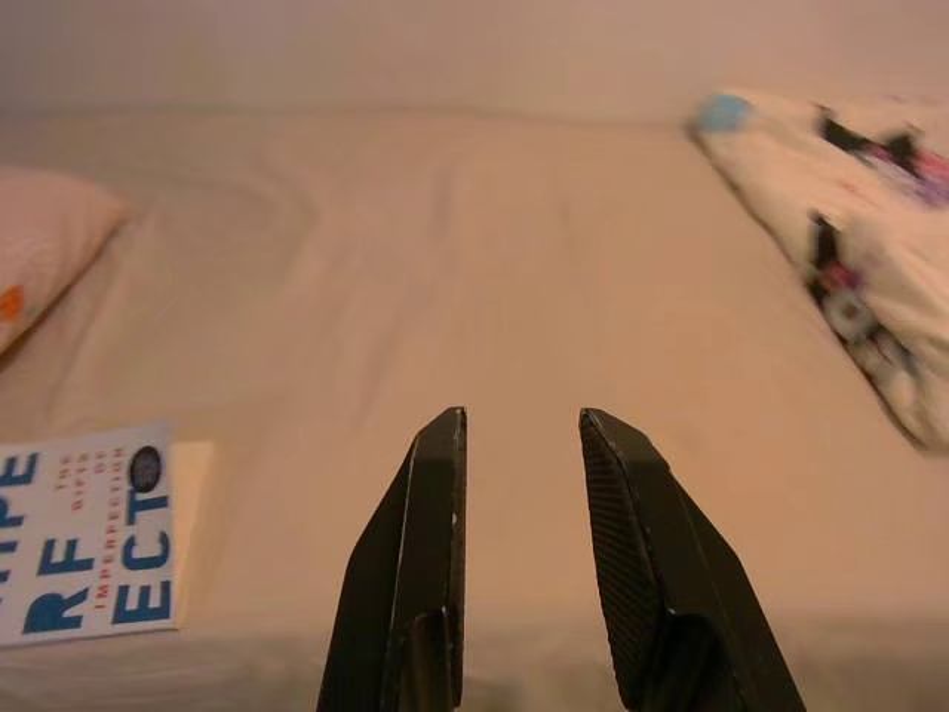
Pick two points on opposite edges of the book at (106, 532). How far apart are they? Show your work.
Real size ≈ 14.4 cm
Opposite edges: (106, 433), (106, 635)
Size in the image = 635 − 433 = 202 px
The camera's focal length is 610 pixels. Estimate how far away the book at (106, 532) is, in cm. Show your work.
Depth = focal length × real size ÷ size in the image = 610 × 14.4 ÷ 202 = 43.5 cm
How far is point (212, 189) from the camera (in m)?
0.822
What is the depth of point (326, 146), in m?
0.892
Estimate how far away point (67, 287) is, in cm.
68.1
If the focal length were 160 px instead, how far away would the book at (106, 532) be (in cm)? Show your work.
Depth = focal length × real size ÷ size in the image = 160 × 14.4 ÷ 202 = 11.4 cm
